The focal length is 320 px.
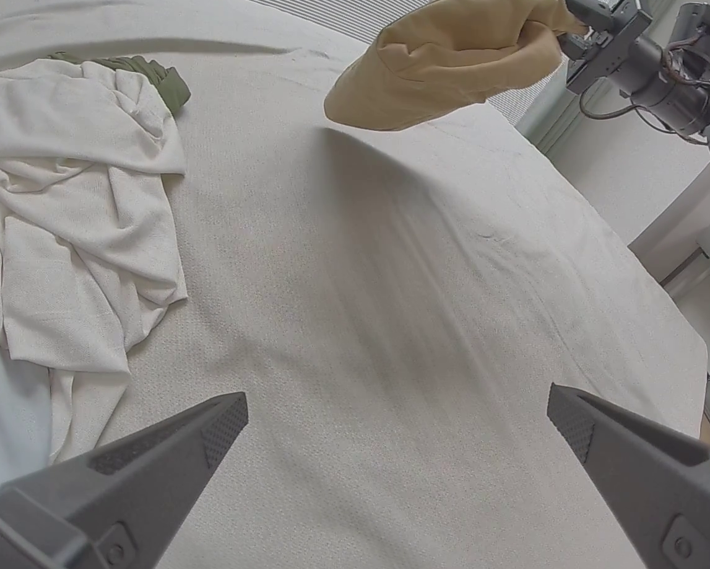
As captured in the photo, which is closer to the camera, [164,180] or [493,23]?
[493,23]

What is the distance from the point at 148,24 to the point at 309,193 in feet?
1.35

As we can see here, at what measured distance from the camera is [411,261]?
11.97 inches

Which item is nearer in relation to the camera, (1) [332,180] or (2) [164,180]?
(2) [164,180]

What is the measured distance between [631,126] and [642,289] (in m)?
1.42

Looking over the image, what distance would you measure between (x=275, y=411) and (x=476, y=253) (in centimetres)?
28.9

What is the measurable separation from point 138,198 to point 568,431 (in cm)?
23.7

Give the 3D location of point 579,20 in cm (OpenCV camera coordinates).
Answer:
(18.6, -21.7, 17.2)

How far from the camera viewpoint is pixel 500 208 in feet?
1.57

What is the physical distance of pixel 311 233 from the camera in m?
0.27

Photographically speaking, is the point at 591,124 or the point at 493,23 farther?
the point at 591,124

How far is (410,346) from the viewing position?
0.24m

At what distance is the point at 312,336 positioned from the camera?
214 mm

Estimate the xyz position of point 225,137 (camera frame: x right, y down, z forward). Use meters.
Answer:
(-0.132, -0.141, 0.288)

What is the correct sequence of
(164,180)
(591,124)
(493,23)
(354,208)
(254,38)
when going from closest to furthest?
(493,23), (164,180), (354,208), (254,38), (591,124)

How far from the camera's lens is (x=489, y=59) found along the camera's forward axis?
6.88 inches

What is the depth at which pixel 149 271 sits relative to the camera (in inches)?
6.61

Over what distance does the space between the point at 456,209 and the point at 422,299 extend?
7.29 inches

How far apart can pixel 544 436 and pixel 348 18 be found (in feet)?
4.50

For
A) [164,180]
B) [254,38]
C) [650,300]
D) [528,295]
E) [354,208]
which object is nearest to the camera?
[164,180]

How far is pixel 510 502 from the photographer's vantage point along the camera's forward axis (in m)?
0.19

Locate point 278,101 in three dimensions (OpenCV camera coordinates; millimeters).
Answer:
(-107, -237, 378)

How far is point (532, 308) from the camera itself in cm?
34.6
